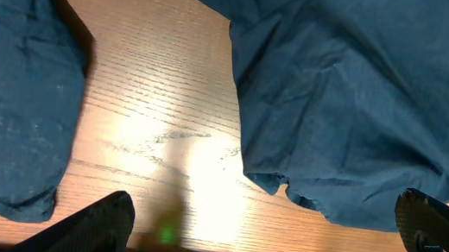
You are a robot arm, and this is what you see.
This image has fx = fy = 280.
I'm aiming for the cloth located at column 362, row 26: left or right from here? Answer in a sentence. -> Relative to the gripper, the cloth located at column 362, row 26 is on the right.
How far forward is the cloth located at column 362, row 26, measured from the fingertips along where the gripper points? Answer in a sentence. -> To be level with the cloth located at column 362, row 26, the gripper must still advance 0.231 m.
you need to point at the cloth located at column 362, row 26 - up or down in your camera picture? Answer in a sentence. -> In my own camera frame, to point at the cloth located at column 362, row 26 I have to go up.
